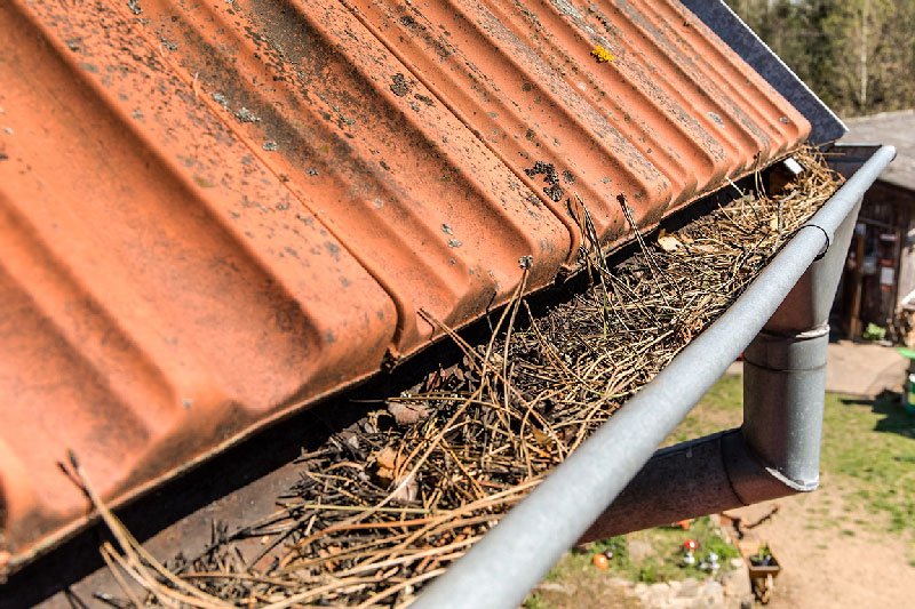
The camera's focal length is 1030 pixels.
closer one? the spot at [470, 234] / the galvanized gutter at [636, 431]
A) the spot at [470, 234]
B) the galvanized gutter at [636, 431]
B
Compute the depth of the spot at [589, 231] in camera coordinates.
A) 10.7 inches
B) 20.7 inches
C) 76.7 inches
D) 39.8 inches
D
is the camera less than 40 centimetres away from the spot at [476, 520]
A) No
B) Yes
A
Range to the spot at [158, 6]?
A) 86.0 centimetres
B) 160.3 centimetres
A
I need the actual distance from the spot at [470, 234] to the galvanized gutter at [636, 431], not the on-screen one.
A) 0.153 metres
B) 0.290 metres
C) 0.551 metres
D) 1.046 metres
B
